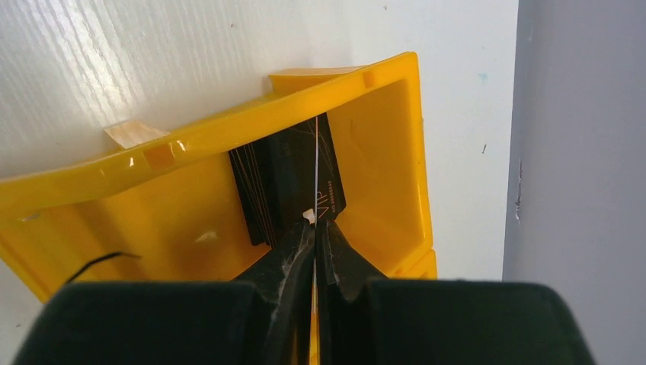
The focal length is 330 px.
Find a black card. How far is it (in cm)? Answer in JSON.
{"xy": [274, 161], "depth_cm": 19.8}
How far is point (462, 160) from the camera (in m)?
0.363
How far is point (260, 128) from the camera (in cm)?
11.4
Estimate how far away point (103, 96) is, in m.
0.148
